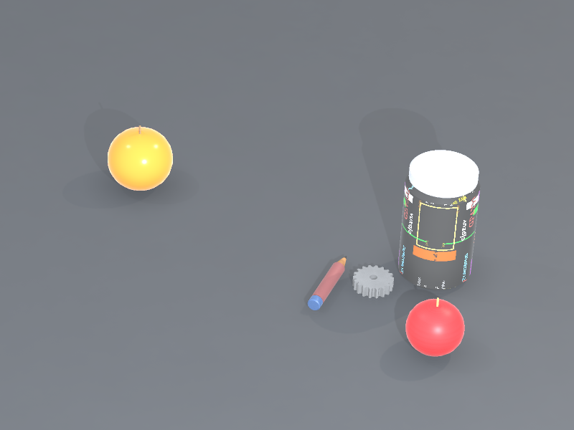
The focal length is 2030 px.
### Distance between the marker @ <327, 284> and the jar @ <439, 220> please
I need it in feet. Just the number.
0.5

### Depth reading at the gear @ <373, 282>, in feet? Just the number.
7.3

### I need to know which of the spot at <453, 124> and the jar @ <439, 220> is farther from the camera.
spot at <453, 124>

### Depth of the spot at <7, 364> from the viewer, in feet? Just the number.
6.9

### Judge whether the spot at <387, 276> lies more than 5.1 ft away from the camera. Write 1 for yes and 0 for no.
1

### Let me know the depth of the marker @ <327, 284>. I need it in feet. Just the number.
7.3

